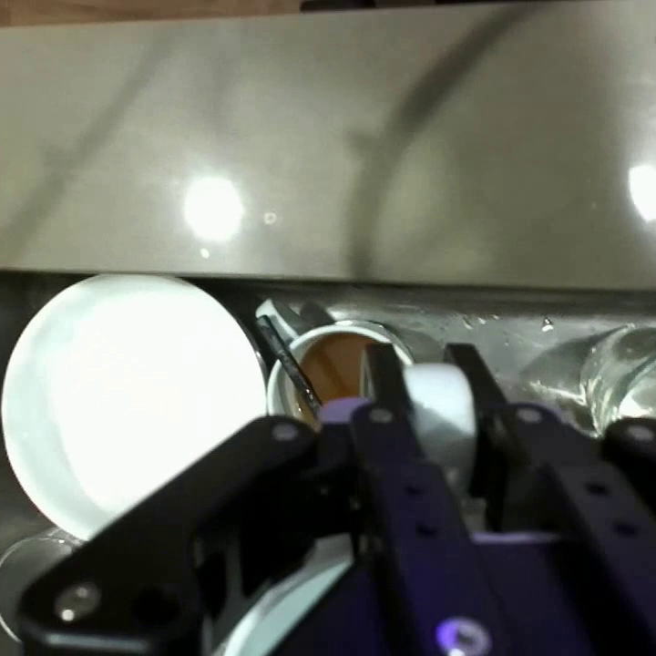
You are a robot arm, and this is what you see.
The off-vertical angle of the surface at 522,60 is 90°.
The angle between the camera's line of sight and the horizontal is 79°.
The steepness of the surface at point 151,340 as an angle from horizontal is 7°.
